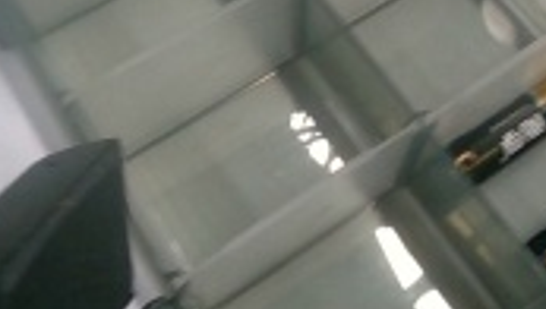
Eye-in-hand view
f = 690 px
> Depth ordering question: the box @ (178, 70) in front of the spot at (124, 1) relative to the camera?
yes
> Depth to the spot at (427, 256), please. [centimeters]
I'd say 17.8 centimeters.
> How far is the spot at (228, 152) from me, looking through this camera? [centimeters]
Somewhere near 19.1 centimeters.
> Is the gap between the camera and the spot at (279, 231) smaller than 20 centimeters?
yes
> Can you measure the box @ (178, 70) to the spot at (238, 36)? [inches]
Roughly 0.7 inches.
